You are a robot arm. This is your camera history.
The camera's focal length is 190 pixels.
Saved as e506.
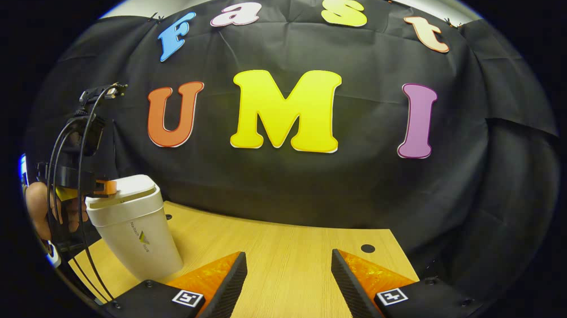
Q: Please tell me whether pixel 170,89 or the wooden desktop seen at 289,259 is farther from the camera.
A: Pixel 170,89.
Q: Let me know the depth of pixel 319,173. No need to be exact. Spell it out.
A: Twenty-four inches.
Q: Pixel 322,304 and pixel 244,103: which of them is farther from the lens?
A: Pixel 244,103.
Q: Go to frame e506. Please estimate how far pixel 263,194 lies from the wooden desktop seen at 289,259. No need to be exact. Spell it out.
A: Eleven inches.
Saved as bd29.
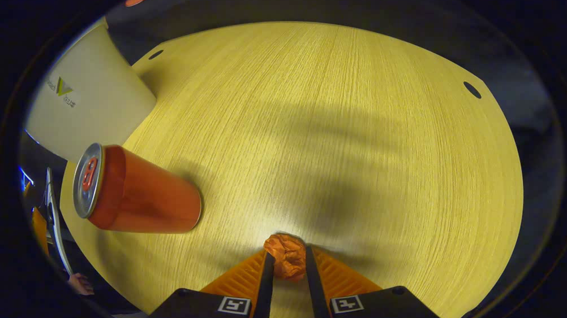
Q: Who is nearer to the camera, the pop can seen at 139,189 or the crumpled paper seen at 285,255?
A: The pop can.
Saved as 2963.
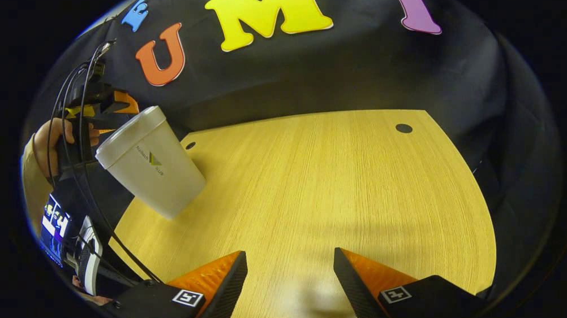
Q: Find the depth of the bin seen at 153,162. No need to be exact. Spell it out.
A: Fourteen inches.
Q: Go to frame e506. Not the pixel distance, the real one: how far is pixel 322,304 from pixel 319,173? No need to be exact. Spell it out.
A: Eighteen inches.
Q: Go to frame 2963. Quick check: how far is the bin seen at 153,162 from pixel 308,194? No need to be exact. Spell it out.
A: Fifteen inches.
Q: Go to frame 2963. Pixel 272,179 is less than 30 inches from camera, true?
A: Yes.
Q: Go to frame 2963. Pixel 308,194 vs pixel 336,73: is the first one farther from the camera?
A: No.
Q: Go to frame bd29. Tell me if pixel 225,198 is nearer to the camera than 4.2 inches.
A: No.
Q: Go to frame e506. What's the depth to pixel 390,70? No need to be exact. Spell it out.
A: Nineteen inches.
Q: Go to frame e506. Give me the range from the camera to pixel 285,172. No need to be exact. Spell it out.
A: Twenty-five inches.
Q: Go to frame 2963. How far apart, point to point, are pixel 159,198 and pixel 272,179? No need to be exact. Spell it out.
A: Twelve inches.
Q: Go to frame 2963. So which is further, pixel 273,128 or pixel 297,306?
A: Pixel 273,128.
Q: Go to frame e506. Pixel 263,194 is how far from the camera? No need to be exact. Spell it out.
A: Twenty-six inches.
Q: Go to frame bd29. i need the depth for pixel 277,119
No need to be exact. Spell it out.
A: Eight inches.
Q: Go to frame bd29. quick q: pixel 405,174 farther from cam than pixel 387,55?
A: No.
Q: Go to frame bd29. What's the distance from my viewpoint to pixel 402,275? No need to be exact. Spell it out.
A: Four inches.
